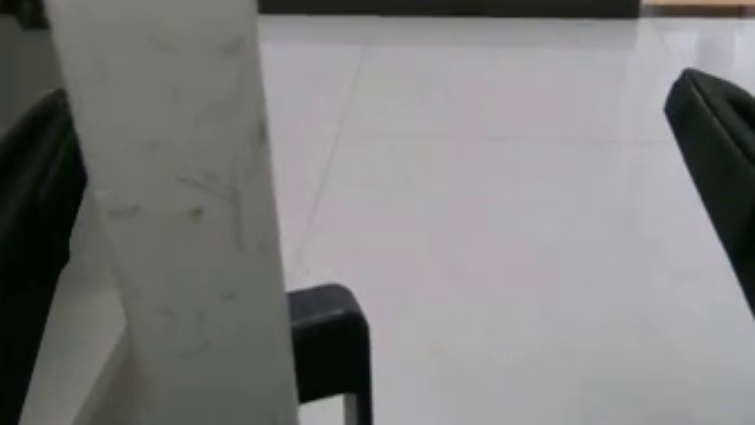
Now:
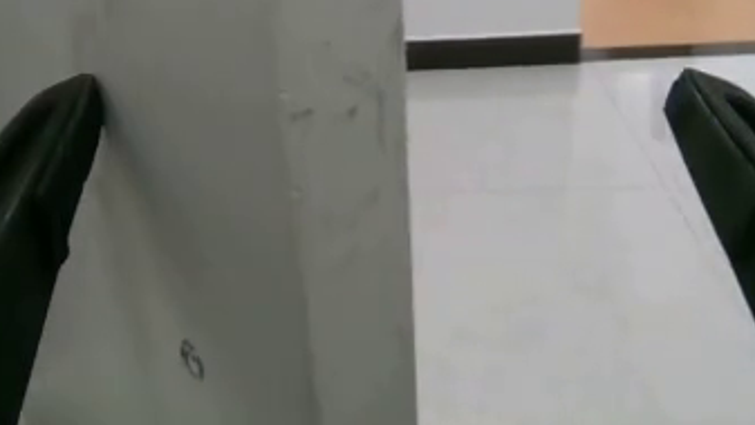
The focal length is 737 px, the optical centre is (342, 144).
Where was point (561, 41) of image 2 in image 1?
out of view
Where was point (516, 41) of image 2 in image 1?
out of view
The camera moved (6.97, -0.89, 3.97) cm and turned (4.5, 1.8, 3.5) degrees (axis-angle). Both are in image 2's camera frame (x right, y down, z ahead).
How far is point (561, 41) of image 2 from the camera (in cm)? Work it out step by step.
Same point in image 1: out of view, so can't triangulate
Depth ≈ 171.1 cm
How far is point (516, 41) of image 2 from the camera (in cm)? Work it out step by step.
Same point in image 1: out of view, so can't triangulate
Depth ≈ 168.6 cm
